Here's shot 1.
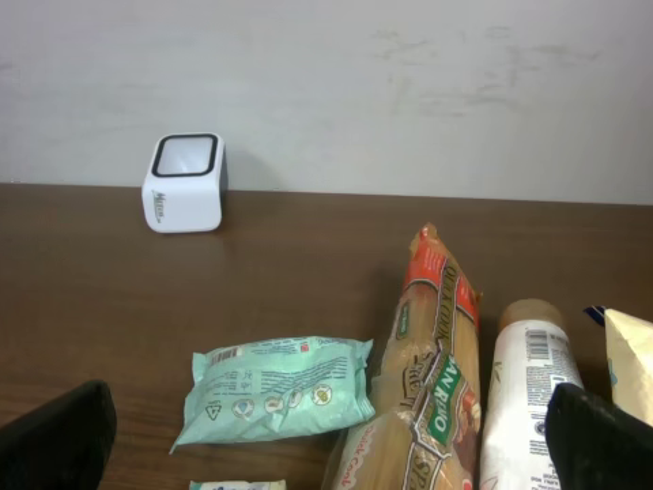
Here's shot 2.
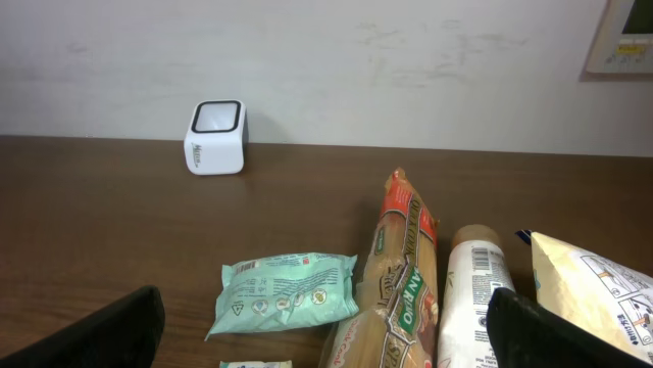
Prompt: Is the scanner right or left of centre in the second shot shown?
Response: left

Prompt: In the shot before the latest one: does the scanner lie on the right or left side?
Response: left

